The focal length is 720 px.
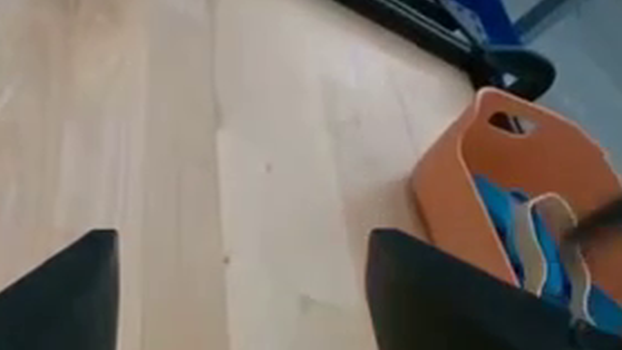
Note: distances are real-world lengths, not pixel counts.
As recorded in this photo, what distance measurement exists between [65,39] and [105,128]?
0.059m

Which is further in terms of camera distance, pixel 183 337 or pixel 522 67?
pixel 522 67

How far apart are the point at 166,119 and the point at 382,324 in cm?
30.4

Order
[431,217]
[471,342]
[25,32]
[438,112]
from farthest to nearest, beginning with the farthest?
1. [438,112]
2. [431,217]
3. [25,32]
4. [471,342]

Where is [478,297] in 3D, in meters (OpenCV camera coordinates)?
(0.018, 0.014, 0.087)

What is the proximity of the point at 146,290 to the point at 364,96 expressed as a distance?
0.285 meters

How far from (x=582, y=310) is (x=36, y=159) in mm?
349

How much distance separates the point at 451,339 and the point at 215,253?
0.282m

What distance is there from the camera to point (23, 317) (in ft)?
0.235

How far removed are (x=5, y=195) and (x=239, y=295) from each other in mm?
123

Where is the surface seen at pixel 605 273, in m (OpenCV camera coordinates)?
(0.196, 0.066, 0.545)

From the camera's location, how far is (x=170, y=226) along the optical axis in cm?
35.1

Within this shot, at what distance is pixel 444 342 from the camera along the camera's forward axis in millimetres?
88

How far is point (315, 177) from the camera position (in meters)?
0.456

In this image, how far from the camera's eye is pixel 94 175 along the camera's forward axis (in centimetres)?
33.5

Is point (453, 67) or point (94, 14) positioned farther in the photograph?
point (453, 67)

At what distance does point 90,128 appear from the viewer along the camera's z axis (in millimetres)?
350

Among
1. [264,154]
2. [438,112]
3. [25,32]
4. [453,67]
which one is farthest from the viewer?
[453,67]

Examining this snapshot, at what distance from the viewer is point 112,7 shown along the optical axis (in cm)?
41.5

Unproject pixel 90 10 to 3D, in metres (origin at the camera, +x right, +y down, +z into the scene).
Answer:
(-0.127, -0.095, 0.400)

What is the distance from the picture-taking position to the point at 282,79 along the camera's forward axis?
49.5 cm

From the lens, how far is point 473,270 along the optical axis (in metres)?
0.096

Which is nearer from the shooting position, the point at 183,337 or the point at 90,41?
the point at 183,337
